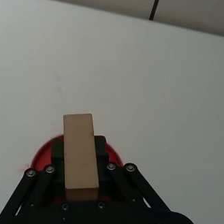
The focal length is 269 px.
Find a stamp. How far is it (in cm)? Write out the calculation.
Location: (79, 147)
Opposite edges: (64, 157), (96, 156)
Apparent size = sqrt((96 - 64)**2 + (157 - 156)**2) = 32 px
True size ~ 1.7 cm
Distance from the camera = focal length * true size / apparent size = 269 * 1.7 / 32 = 14.3 cm
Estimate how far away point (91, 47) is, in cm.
29.7
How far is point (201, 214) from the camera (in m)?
0.194
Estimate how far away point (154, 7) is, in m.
0.338
